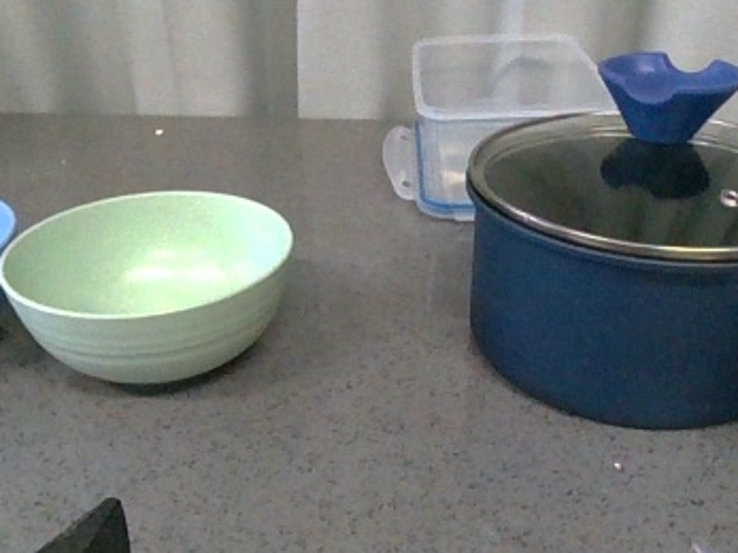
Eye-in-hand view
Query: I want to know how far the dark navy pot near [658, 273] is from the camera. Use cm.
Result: 31.5cm.
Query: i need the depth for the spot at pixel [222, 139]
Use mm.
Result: 724mm.
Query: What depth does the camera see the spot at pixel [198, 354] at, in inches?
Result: 14.4in.
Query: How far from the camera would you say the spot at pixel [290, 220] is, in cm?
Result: 56.6cm.
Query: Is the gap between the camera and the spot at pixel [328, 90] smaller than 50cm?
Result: No.
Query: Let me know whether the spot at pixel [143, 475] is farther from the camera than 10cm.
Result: Yes.
